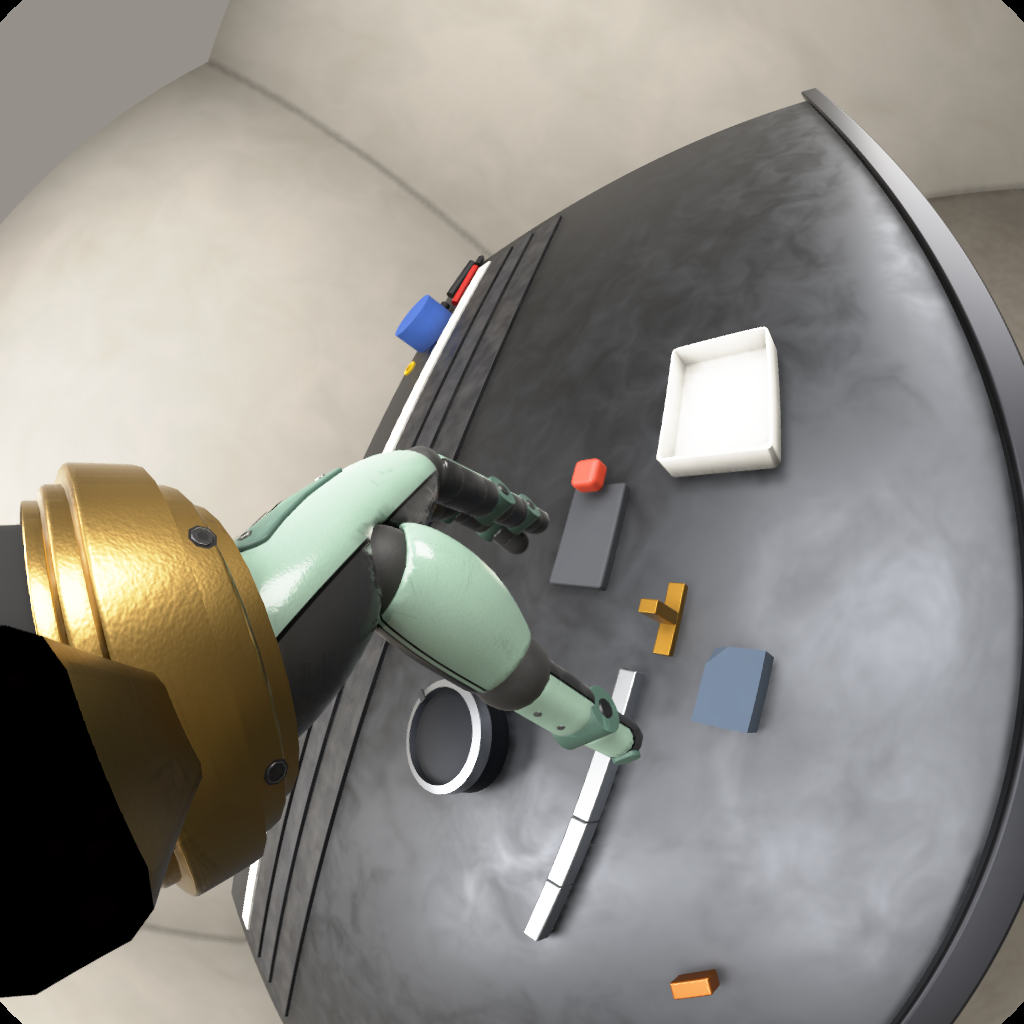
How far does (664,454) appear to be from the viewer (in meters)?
0.342

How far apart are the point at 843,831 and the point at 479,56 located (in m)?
2.272

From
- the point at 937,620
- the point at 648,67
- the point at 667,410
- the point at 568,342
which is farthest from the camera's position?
the point at 648,67

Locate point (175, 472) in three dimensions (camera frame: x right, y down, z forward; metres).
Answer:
(-1.187, -0.139, 1.177)

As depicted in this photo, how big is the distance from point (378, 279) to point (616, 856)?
212.1cm

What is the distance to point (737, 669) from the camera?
0.723ft

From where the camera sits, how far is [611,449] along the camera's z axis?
42.3 centimetres

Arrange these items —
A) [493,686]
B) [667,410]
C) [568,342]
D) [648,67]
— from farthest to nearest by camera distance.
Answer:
[648,67], [568,342], [667,410], [493,686]

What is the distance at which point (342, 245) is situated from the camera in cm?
159.4

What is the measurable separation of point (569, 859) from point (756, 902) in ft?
0.453

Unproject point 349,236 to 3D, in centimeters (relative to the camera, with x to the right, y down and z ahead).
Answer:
(-76.1, -129.1, 161.4)

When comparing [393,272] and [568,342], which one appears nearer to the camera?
[568,342]

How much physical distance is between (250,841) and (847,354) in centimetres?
42.2

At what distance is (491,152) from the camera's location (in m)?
1.521

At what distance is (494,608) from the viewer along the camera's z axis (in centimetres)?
8.3

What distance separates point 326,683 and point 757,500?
0.313 meters

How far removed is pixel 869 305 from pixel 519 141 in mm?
1934

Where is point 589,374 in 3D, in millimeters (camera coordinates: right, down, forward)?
(96, -170, 506)

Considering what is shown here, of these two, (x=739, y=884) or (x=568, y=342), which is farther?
(x=568, y=342)

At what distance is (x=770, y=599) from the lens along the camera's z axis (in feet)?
0.814

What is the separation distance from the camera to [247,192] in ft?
4.124

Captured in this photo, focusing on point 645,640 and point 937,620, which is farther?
point 645,640

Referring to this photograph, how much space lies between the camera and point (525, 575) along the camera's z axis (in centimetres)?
43.2
